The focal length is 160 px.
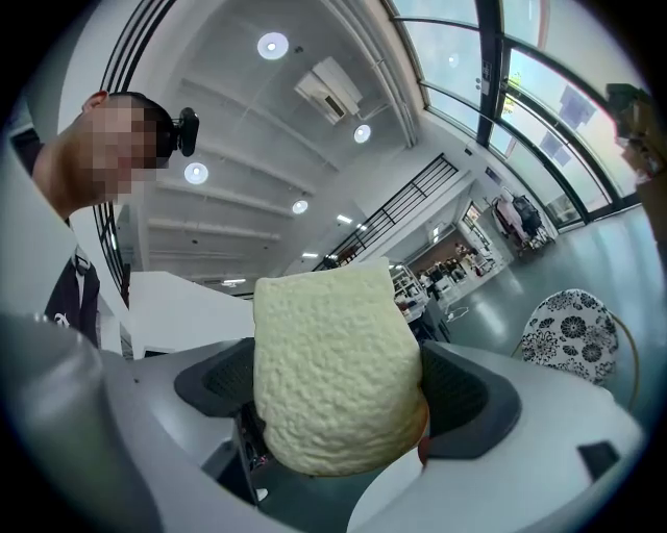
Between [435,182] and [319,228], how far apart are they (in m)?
5.018

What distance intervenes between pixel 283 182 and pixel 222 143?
97.17 inches

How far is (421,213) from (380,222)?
137.2cm

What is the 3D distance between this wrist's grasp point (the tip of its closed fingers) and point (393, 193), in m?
5.603

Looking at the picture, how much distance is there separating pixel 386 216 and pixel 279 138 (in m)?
4.150

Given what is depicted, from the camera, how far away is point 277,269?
8.296m

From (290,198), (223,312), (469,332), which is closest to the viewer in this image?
(469,332)

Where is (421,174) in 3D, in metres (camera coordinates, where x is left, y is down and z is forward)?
(-2.744, -2.853, 4.136)

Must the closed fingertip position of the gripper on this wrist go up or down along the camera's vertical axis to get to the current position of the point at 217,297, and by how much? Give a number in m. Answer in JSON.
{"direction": "down", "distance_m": 0.656}

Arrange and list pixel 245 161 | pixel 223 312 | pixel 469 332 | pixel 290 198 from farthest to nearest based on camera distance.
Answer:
pixel 290 198 → pixel 245 161 → pixel 223 312 → pixel 469 332

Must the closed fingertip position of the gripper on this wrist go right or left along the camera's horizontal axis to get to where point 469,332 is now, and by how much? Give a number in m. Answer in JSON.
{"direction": "right", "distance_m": 2.072}

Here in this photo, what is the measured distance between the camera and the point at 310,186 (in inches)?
228.94

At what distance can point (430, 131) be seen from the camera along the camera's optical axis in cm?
323.9

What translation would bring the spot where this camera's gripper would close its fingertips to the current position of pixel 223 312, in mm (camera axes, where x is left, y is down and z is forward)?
(2272, 933, 2673)

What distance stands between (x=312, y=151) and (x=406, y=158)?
3193mm

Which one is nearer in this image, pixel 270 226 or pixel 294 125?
pixel 294 125

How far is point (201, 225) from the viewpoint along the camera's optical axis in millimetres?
4592

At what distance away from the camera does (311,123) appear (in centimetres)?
364.5

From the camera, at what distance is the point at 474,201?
4.092m

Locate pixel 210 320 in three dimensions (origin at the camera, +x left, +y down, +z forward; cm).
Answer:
(231.9, 103.0, 240.0)

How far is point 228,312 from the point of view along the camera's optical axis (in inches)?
113.32

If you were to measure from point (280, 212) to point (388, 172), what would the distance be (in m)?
4.386

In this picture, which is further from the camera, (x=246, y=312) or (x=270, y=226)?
(x=270, y=226)

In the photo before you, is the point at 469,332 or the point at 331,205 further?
the point at 331,205

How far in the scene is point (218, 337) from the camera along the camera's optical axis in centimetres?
226.0

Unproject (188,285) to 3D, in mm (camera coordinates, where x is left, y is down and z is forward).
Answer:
(3073, 434, 2589)

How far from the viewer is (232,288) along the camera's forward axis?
8.001 meters
